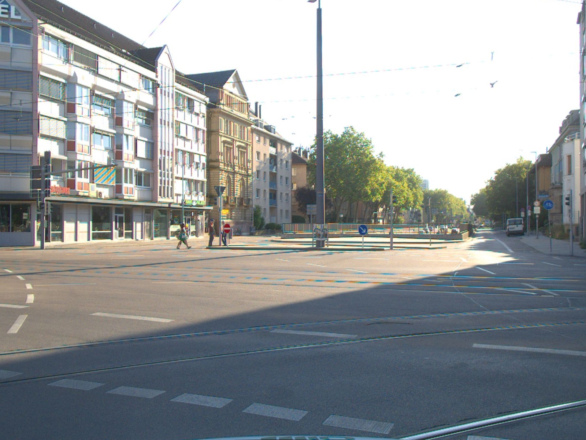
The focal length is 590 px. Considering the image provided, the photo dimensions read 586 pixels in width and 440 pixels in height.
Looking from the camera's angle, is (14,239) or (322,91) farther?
(14,239)

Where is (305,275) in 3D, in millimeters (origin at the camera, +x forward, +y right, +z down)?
(18040, 381, 1607)

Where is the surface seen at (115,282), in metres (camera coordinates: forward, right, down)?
(15.28, -4.63, 1.56)

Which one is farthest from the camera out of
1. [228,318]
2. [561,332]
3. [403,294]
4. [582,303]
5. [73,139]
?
[73,139]

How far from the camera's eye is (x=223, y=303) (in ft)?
36.6

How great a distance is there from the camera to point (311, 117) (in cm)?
3390

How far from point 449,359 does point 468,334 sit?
1.82m

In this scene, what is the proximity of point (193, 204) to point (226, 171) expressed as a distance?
13358 millimetres

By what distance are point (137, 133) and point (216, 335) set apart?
53.0m

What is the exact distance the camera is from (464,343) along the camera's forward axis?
7689mm

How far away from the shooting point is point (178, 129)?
65671 mm

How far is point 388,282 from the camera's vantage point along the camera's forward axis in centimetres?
1596

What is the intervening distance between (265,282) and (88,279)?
5.01 metres

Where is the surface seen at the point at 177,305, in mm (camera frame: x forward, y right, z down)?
(10950, -2144, 1509)

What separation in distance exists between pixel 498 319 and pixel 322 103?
25731 millimetres

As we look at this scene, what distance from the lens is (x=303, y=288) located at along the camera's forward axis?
46.0 ft

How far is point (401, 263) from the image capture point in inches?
903

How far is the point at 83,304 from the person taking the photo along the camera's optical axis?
35.7 ft

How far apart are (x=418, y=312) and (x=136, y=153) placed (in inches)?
2018

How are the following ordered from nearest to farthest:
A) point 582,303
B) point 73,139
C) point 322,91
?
point 582,303
point 322,91
point 73,139

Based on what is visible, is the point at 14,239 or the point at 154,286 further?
the point at 14,239

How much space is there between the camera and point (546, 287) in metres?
14.7

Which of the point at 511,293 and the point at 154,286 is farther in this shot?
the point at 154,286
